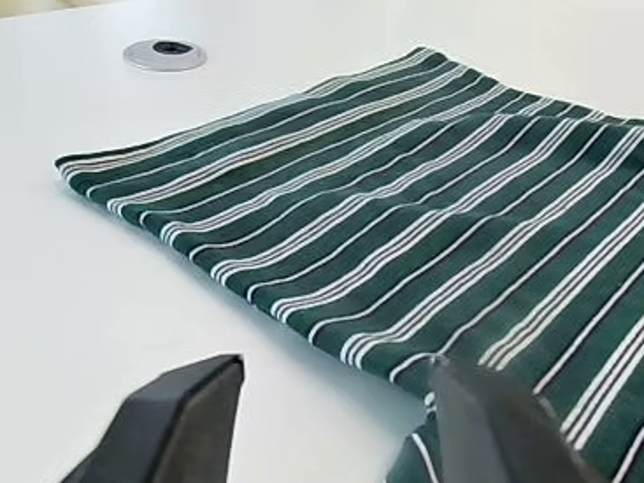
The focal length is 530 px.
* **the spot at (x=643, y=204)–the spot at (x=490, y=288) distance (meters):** 0.135
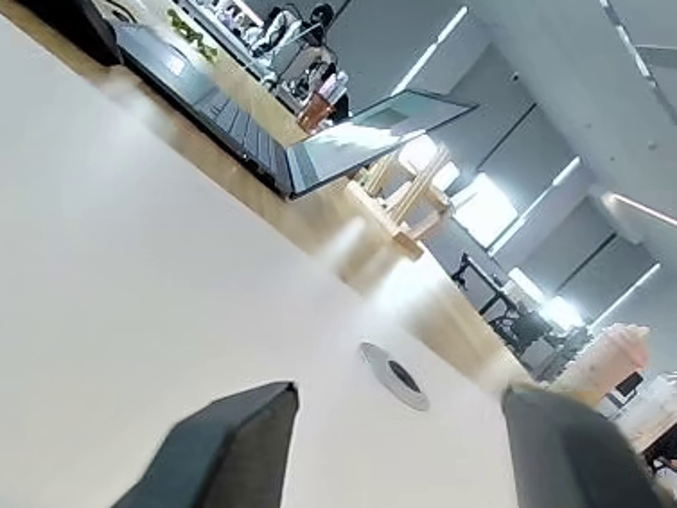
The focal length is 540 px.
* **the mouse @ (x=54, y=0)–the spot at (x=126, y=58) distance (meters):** 0.070
